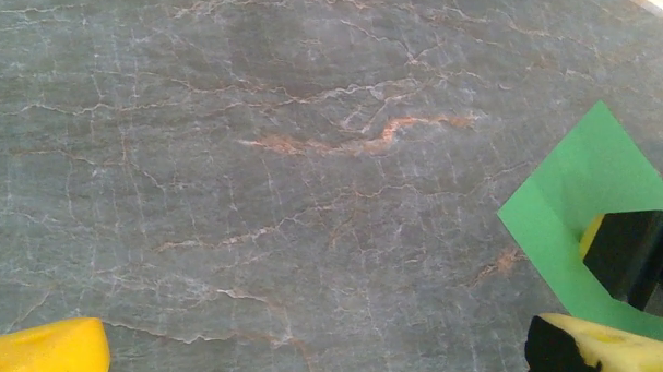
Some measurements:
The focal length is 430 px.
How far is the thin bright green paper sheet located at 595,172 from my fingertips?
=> 348 mm away.
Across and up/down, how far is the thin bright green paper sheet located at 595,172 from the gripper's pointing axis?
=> Move the gripper 230 mm right and 75 mm down.
